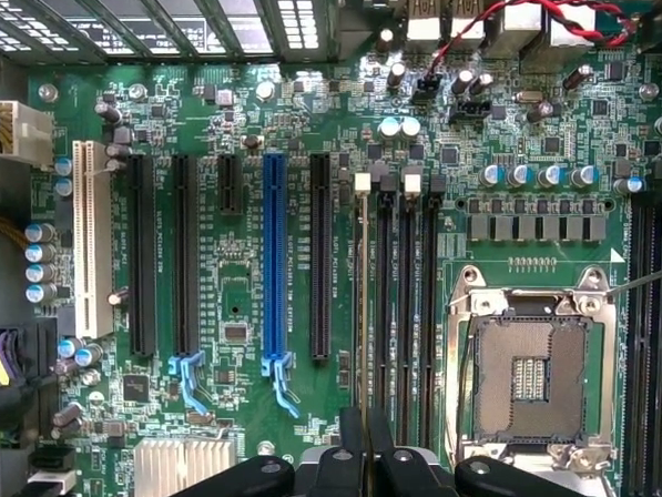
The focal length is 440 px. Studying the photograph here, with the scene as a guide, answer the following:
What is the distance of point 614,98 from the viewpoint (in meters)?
0.20

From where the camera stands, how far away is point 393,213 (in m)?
0.20

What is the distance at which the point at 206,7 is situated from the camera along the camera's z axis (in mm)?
154

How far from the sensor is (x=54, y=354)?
202mm

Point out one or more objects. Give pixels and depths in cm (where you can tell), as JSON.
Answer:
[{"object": "ram", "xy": [362, 320]}, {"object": "socket", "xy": [531, 374], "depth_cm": 19.8}]

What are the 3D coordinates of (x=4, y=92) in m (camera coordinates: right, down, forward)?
(-0.148, -0.071, 0.197)

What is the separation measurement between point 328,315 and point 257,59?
0.12 metres

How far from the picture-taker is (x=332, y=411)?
7.95 inches

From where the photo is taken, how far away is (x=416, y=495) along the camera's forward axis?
9.1 cm

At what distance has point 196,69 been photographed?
201mm

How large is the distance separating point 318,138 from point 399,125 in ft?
0.12

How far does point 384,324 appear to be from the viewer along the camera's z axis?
19.9cm

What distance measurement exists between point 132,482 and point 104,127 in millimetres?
169

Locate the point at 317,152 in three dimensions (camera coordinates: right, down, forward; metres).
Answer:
(-0.006, -0.044, 0.200)

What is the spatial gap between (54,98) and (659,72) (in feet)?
0.90
